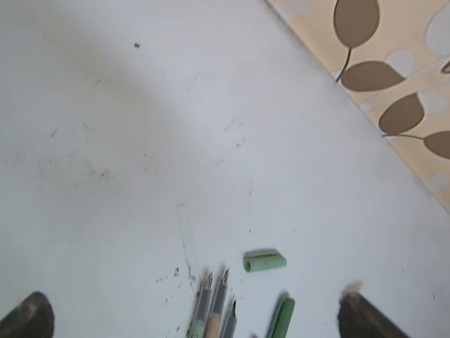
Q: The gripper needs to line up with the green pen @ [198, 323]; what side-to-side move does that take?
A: right: 0.1 in
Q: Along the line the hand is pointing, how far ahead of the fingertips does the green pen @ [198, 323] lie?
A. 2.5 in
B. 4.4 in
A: B
